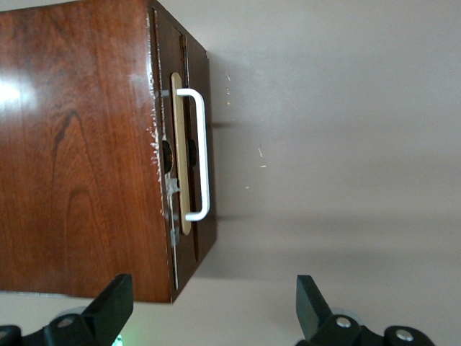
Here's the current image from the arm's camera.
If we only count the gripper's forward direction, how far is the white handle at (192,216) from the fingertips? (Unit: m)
Roughly 0.190 metres.
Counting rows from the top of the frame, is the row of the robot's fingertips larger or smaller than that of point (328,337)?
Smaller.
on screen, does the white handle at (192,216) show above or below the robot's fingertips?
Above.
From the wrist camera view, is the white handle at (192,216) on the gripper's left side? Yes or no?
Yes
